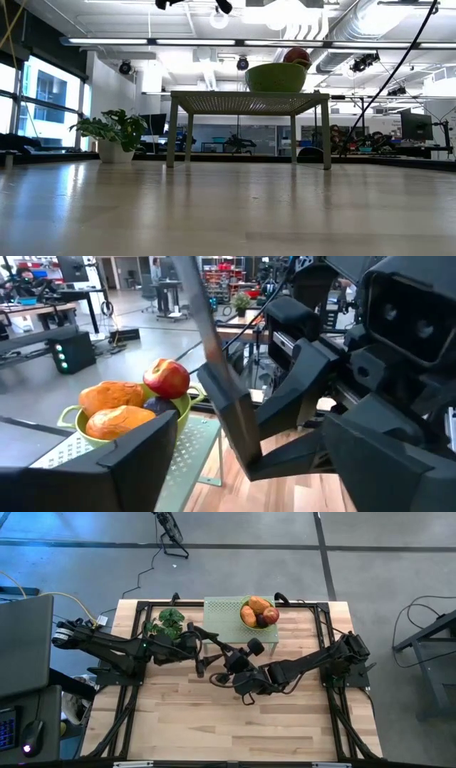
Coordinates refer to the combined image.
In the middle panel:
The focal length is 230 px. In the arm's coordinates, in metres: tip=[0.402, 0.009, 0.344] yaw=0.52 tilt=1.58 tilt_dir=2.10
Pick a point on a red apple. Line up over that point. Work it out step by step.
Red apple: at (167, 377)
Where the gripper would land: (249, 441)
Error right in the picture ~ -0.100 m
Error up in the picture ~ 0.218 m
Picture right, in the arm's axes = (cos(yaw), sin(yaw)) = (cos(0.52), sin(0.52)) = (0.868, 0.497)
Picture up, in the arm's axes = (-sin(yaw), cos(yaw)) = (-0.497, 0.868)
Move = error right * picture right + error up * picture up = -0.100 * (0.868, 0.497) + 0.218 * (-0.497, 0.868) = (-0.195, 0.140) m
Goal = tip + move = (0.402, 0.009) + (-0.195, 0.140) = (0.207, 0.149) m
Length of the move = sqrt((-0.195)**2 + 0.140**2) = 0.240 m
Lined up before moving (within 0.02 m)? 0.240 >= 0.02, so no
